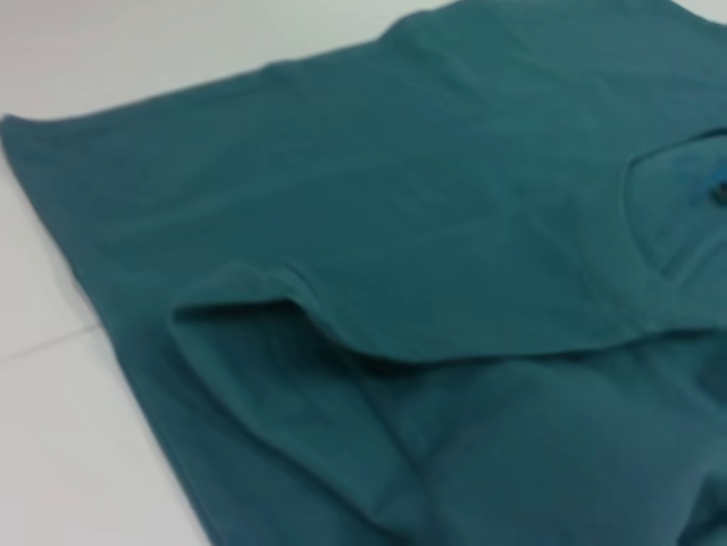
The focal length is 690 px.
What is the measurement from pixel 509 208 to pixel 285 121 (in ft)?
0.51

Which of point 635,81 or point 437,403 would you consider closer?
point 437,403

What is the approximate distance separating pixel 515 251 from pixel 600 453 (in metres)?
0.12

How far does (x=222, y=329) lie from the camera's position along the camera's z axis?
0.962 ft

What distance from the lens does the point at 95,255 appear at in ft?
1.09

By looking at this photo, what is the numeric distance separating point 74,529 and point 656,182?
1.077 feet

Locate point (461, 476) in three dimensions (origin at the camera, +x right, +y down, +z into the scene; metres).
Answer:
(0.037, 0.069, 0.241)

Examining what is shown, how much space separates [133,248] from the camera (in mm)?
336

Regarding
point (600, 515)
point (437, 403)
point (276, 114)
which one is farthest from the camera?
point (276, 114)

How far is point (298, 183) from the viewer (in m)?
0.38

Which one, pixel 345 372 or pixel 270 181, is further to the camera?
pixel 270 181

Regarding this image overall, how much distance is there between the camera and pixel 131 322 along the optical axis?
0.30m

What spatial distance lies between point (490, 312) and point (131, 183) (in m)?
0.21

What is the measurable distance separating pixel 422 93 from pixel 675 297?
0.22m

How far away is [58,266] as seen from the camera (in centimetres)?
32.6

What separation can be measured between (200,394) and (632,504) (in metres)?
0.16

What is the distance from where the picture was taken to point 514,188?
379 mm

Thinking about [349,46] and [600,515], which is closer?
[600,515]

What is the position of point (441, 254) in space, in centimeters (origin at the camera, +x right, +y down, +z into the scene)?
(4.1, -1.1, 33.4)

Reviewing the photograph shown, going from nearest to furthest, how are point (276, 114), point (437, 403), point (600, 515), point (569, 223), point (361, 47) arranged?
point (600, 515) < point (437, 403) < point (569, 223) < point (276, 114) < point (361, 47)

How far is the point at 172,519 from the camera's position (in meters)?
0.23

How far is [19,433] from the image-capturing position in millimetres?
255

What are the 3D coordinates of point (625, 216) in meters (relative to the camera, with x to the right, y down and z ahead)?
(0.139, -0.031, 0.359)
